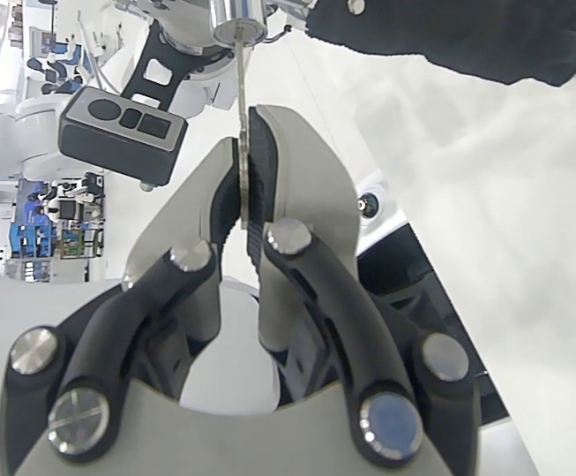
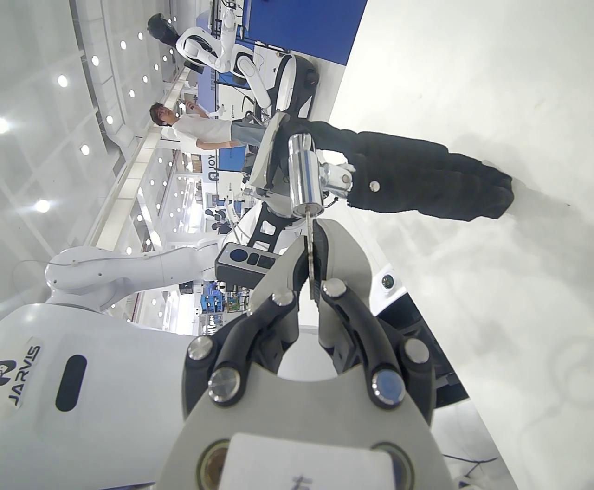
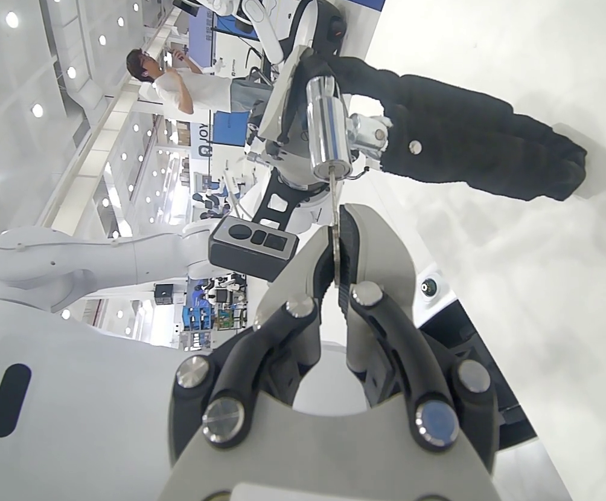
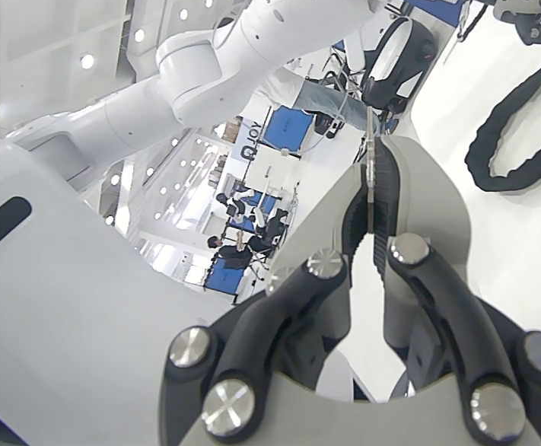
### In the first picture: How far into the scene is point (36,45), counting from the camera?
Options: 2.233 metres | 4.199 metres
4.199 metres

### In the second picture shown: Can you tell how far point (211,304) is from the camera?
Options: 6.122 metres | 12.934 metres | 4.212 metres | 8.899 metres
4.212 metres

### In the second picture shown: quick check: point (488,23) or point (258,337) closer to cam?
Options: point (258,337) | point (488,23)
point (258,337)

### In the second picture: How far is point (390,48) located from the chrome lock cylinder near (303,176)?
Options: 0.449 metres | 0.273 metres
0.449 metres

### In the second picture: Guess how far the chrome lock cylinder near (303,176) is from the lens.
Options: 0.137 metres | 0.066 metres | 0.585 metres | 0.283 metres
0.137 metres

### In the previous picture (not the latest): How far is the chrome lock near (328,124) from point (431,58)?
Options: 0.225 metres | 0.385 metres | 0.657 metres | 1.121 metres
0.385 metres

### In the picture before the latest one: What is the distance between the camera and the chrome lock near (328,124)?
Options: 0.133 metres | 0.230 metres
0.133 metres

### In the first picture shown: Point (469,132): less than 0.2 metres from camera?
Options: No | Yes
No

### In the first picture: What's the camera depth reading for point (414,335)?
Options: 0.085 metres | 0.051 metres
0.085 metres

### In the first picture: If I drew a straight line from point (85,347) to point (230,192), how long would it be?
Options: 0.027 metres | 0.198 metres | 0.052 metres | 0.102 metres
0.052 metres

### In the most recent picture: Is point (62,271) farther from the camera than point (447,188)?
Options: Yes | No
Yes

